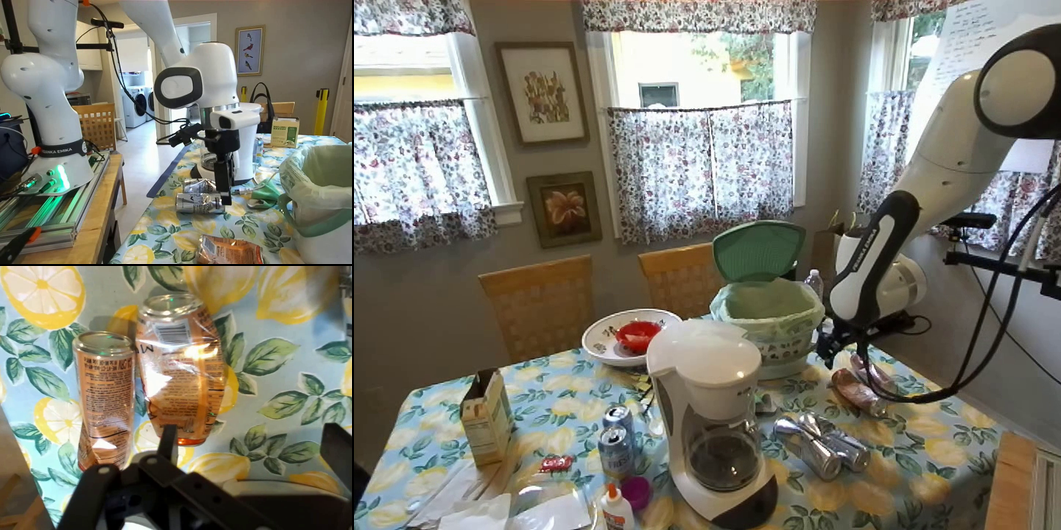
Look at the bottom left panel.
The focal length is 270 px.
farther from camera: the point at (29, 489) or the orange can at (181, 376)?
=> the point at (29, 489)
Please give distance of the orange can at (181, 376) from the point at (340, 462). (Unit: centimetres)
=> 15.6 cm
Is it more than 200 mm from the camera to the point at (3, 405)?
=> yes
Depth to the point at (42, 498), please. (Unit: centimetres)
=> 41.7 cm
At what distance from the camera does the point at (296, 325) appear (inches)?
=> 9.9 in
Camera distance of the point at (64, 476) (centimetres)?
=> 39.0 cm
